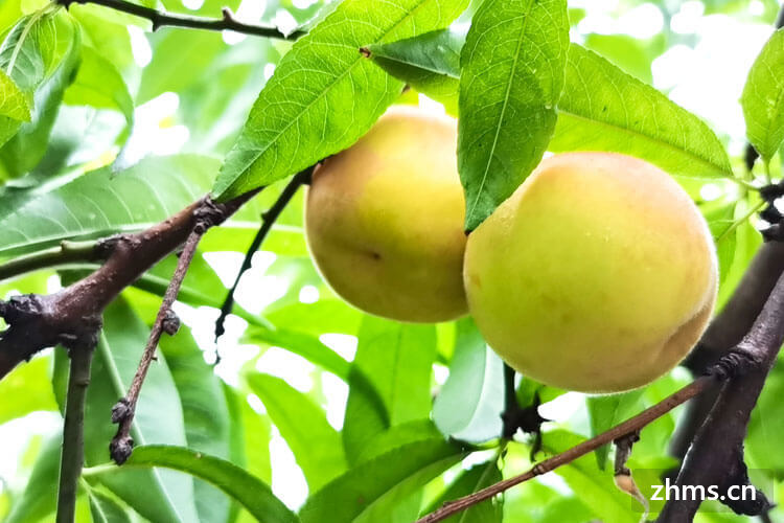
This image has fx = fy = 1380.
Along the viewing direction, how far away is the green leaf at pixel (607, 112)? 39 centimetres
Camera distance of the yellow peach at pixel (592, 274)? 37 centimetres
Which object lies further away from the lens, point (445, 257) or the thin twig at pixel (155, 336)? Point (445, 257)
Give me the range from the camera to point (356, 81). 39 centimetres
